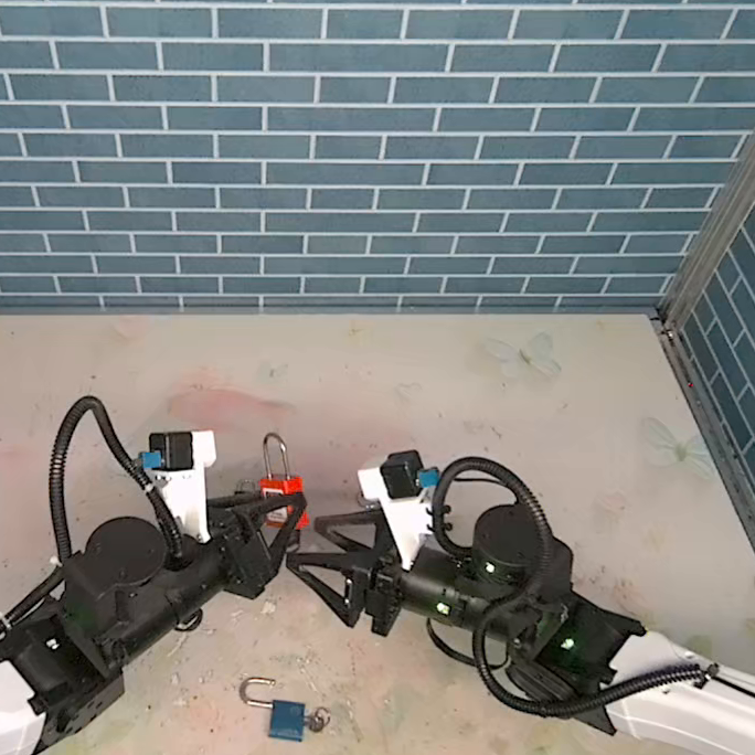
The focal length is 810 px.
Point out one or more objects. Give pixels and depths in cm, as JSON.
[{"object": "blue padlock", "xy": [287, 720], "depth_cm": 84.2}]
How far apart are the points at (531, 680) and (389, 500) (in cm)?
17.0
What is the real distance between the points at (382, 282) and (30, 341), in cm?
53.8
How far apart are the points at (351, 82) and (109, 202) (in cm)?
36.4
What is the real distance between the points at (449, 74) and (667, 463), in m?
0.58
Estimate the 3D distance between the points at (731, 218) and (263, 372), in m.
0.69
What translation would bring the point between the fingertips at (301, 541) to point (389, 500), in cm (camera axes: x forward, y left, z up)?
-7.5, -6.8, 4.8
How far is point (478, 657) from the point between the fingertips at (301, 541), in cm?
18.4
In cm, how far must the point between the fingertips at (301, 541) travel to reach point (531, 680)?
22.7
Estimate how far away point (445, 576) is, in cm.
67.2
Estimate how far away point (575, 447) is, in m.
1.08
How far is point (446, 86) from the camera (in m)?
0.99
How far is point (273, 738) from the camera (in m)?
0.84
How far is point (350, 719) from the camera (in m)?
0.85
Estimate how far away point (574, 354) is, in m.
1.21
